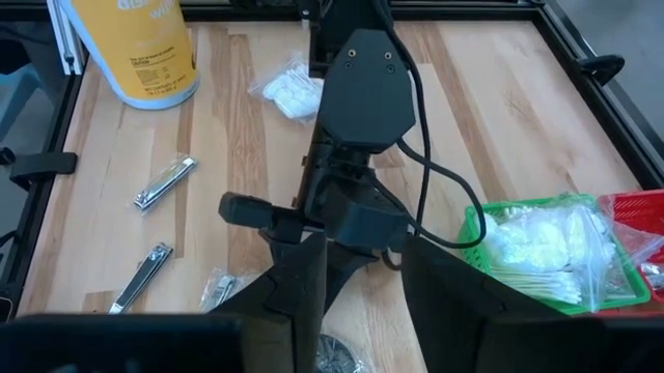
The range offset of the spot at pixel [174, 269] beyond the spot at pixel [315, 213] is 6.7cm.
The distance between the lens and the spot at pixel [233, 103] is 44.9cm.
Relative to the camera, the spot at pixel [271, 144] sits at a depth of 42.2cm.
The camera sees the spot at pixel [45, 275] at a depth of 32.1cm.
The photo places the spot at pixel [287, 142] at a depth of 42.6cm.
